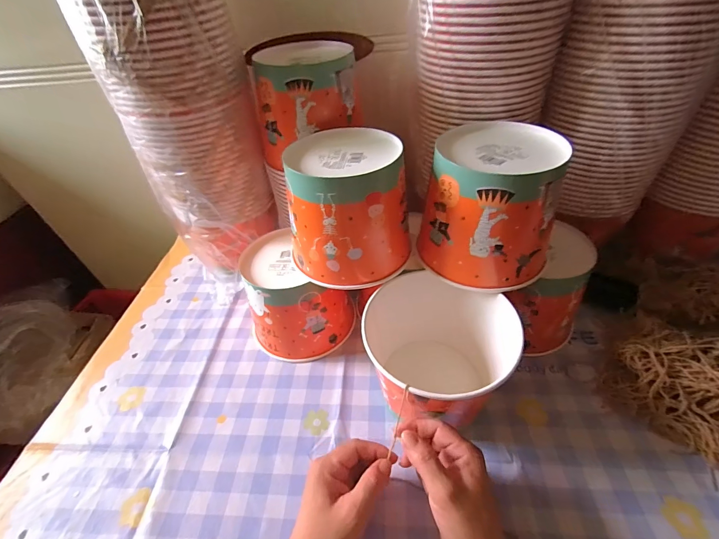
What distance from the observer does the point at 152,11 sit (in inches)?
12.88

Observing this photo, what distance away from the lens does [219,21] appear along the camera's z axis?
0.383 m

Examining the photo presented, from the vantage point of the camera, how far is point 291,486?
372 mm

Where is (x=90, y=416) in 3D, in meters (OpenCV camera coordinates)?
(-0.365, 0.199, 0.451)

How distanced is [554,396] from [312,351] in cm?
32.5

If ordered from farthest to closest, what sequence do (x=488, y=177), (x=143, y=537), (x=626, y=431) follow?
(x=626, y=431) → (x=143, y=537) → (x=488, y=177)

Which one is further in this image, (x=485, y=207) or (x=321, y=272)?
(x=321, y=272)

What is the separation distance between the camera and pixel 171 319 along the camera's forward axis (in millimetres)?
572

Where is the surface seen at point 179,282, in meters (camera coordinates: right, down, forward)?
(-0.351, 0.026, 0.648)

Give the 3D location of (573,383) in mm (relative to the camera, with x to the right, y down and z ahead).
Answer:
(278, 149, 434)

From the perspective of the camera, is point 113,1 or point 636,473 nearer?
point 113,1

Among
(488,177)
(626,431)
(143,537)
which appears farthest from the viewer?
(626,431)

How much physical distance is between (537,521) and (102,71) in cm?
66.6

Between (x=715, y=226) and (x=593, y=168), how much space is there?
0.211 m

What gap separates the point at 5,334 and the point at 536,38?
3.375ft

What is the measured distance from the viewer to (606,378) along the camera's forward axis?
423mm

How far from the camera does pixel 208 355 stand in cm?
50.9

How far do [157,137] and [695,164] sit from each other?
2.267ft

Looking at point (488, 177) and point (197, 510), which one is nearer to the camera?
point (488, 177)

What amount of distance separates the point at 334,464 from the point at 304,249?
0.226 meters

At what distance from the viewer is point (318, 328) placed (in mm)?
463

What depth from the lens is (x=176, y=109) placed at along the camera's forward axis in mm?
384

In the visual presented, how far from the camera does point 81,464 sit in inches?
16.13
